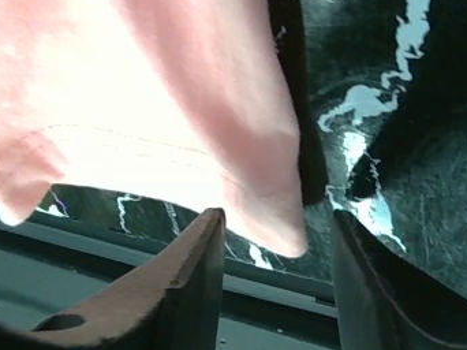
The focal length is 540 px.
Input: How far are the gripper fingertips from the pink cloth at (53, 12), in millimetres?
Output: 80 mm, roughly.
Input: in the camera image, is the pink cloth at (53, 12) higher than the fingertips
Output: Yes.
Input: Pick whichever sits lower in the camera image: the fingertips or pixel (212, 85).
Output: In the camera image, the fingertips appear lower than pixel (212, 85).
